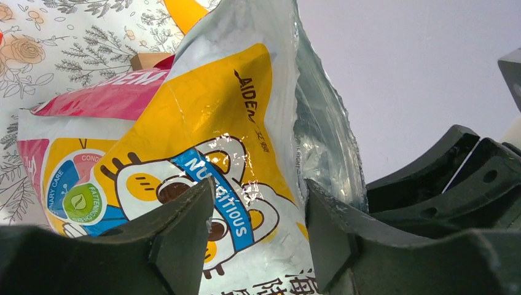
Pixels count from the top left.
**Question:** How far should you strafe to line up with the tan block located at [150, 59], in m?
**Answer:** 0.146 to the left

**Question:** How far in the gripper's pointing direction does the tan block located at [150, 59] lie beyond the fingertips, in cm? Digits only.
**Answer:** 23.5

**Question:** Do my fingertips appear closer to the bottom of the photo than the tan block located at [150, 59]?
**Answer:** yes

